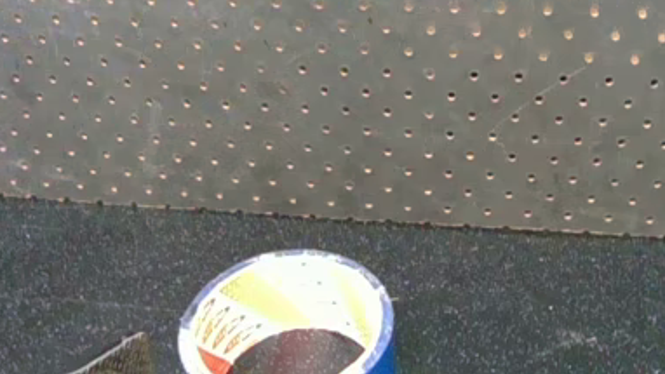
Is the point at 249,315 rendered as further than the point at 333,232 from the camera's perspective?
No

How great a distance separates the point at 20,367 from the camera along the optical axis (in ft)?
0.974

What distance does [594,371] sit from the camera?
0.243 metres

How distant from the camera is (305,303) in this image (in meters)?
0.285

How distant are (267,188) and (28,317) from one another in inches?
5.50

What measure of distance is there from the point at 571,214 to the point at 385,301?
14.6 centimetres

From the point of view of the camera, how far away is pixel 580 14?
263 millimetres

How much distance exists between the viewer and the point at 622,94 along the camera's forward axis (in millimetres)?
276

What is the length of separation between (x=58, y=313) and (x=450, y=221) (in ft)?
0.711

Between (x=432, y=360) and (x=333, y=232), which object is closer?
(x=432, y=360)

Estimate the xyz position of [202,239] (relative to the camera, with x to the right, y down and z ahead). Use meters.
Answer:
(-0.076, 0.031, 0.360)

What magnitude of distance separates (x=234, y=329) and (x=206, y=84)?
0.484 ft

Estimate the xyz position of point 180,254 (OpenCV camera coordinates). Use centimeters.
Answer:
(-8.6, 3.9, 35.0)

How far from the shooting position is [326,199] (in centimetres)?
35.4

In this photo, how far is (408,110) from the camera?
1.029ft

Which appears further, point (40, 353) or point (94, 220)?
point (94, 220)

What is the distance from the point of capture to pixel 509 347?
0.855 feet

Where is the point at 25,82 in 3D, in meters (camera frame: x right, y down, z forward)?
(-0.191, -0.066, 0.388)

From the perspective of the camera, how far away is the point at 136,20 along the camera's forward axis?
1.125ft

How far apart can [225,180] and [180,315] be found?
95 millimetres

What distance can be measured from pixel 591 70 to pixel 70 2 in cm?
29.6
